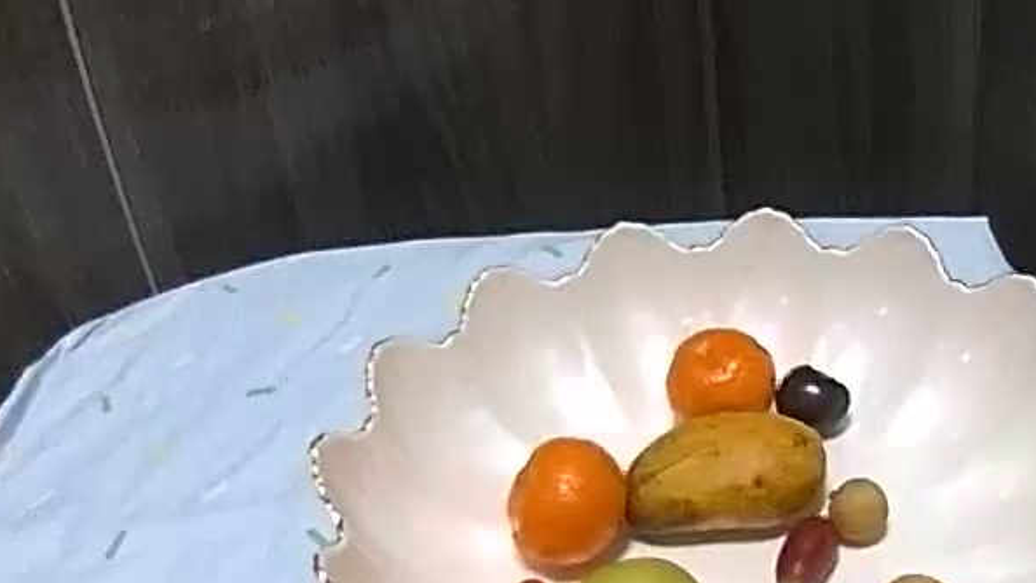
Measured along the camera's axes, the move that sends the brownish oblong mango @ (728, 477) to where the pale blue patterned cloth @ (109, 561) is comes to 10.3 inches to the left, 1.5 inches down and 1.3 inches forward.
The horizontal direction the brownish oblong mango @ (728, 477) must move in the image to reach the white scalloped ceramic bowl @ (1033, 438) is right.
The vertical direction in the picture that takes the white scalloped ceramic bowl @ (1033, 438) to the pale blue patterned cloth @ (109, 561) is down.
